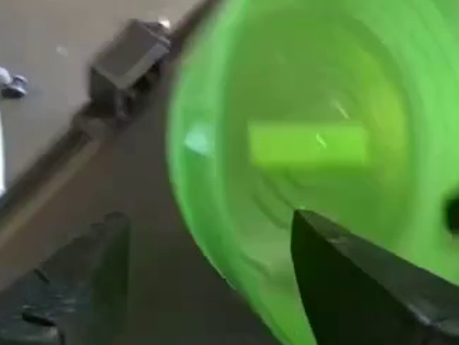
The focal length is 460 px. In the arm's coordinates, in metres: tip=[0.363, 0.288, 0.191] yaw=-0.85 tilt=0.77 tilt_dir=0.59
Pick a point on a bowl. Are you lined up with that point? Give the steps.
Bowl: at (365, 116)
Where the gripper would land if lowered straight down: (156, 309)
Gap right in the image ≈ 0.063 m
Gap up in the image ≈ 0.055 m
Image right, in the arm's axes = (cos(yaw), sin(yaw)) = (cos(-0.85), sin(-0.85)) = (0.660, -0.751)
Image up, in the arm's axes = (-sin(yaw), cos(yaw)) = (0.751, 0.660)
Move = gap right · image right + gap up · image up = 0.063 · (0.660, -0.751) + 0.055 · (0.751, 0.660) = (0.083, -0.011) m
Target = tip + move = (0.363, 0.288) + (0.083, -0.011) = (0.446, 0.277) m
Distance to move = √(0.083² + (-0.011)²) = 0.084 m
Lined up (within 0.02 m)? 0.084 ≥ 0.02, so no
